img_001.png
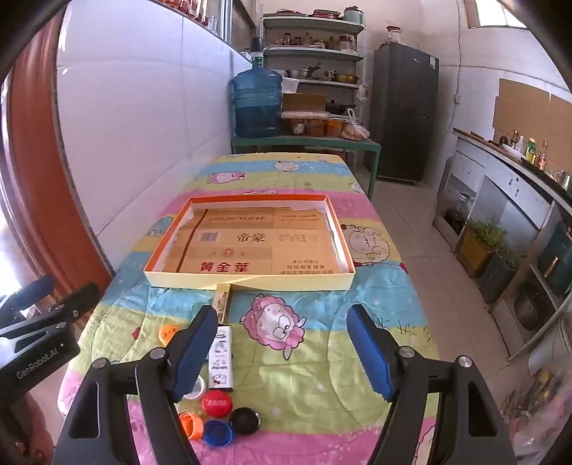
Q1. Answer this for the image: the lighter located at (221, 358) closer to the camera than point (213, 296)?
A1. Yes

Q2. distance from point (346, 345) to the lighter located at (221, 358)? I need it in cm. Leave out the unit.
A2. 14.2

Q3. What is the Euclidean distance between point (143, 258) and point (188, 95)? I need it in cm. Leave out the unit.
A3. 52.5

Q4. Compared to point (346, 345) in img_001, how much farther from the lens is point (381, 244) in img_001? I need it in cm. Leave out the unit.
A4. 14.6

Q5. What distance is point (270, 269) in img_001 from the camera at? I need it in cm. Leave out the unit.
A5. 32.5

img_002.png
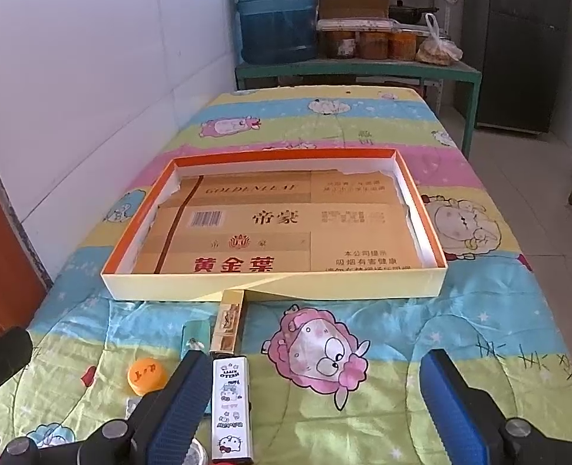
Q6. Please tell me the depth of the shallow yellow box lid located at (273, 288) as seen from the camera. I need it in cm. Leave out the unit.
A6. 28.9

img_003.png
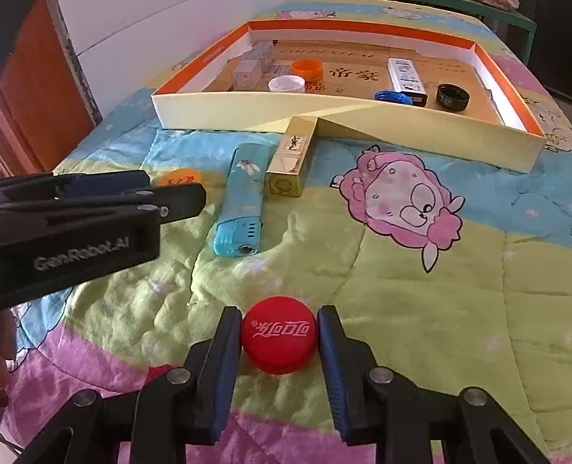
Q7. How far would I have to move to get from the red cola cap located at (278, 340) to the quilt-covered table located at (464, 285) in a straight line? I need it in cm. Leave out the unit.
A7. 9.3

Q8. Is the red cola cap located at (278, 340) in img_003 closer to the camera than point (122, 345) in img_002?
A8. Yes

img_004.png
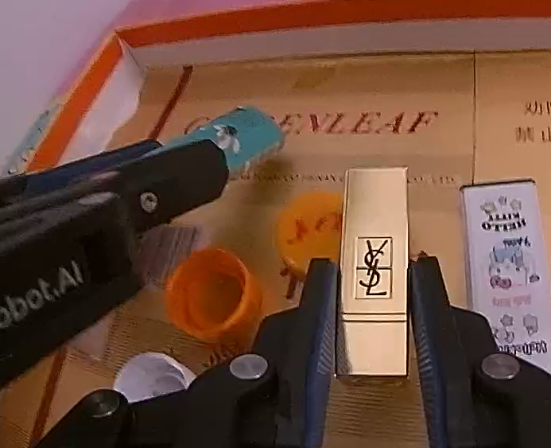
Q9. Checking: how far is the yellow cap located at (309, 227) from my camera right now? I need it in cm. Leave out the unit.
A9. 15.5

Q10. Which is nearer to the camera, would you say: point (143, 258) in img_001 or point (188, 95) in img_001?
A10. point (143, 258) in img_001

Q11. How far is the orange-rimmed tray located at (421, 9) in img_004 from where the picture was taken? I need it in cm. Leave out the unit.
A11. 18.3

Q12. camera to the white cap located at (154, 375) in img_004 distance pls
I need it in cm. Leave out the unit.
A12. 15.3

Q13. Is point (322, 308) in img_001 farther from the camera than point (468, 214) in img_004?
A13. Yes

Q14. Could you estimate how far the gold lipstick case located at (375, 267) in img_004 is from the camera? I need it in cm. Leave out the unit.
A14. 12.1

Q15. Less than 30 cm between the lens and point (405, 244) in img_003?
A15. Yes

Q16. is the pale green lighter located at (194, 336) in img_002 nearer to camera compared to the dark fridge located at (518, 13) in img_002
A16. Yes

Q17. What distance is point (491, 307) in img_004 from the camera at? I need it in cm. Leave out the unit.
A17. 12.3

